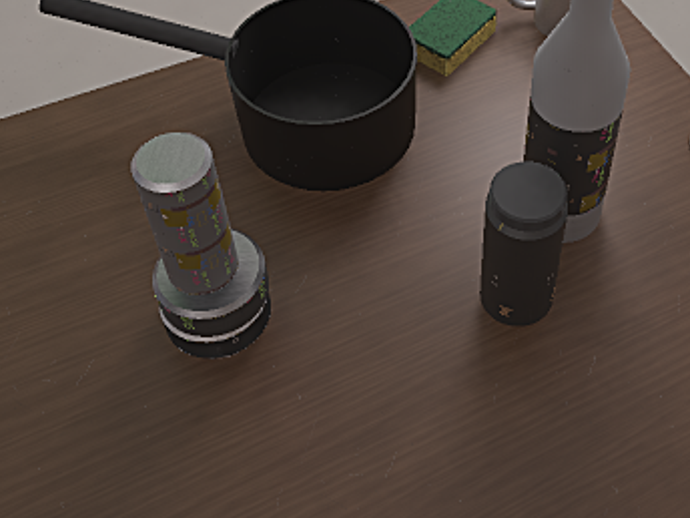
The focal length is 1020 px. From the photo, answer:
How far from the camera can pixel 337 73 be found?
3.372ft

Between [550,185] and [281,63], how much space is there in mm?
373

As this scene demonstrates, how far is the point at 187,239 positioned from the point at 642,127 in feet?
1.54

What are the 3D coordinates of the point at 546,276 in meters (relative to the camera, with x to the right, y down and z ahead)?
(0.157, 0.015, 0.794)

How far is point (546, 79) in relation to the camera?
0.75 m

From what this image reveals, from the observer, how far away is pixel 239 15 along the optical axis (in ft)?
7.29

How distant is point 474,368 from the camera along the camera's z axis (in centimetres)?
83.6

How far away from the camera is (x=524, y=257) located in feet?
2.51

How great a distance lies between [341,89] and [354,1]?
9.3cm

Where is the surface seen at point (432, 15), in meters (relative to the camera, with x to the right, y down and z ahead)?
(0.087, -0.249, 1.031)

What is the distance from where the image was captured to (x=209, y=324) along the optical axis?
0.81m

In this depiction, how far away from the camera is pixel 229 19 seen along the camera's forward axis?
2216mm

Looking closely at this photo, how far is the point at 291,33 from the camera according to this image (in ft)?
3.26

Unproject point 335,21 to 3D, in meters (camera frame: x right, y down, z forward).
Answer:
(-0.011, -0.230, 0.990)

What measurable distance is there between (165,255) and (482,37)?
0.44 meters

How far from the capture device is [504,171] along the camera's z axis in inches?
29.83
